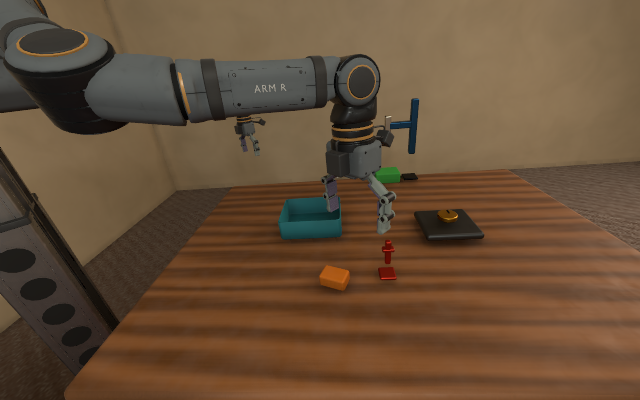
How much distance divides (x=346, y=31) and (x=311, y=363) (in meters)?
2.563

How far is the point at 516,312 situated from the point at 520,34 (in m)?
2.769

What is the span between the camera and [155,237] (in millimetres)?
2220

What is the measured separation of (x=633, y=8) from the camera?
82.79 inches

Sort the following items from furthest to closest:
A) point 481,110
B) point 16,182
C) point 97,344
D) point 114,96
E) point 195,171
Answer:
point 195,171 > point 481,110 > point 97,344 > point 16,182 > point 114,96

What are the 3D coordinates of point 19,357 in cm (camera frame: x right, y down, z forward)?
(-152.9, 80.1, 132.4)

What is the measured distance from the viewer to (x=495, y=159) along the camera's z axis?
273.6 centimetres

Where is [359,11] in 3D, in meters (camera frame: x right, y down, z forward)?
(0.335, -1.598, 2.205)

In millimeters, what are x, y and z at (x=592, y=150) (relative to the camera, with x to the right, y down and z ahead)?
(2767, -503, 2642)

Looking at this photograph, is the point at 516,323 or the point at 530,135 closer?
the point at 516,323

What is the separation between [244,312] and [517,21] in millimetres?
3003

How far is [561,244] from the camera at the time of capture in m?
0.571

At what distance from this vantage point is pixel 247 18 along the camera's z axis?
2.270 meters

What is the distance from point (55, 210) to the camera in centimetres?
178.7

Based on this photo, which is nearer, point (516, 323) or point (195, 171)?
point (516, 323)

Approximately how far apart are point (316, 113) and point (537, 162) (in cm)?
236.7

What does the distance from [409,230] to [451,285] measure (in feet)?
0.625

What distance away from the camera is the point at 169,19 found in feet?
7.556

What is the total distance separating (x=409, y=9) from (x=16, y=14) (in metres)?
2.586

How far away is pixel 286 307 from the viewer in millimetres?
489

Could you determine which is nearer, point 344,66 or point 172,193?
point 344,66

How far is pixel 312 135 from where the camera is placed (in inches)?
107.01

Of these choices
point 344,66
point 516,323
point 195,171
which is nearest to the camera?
point 344,66
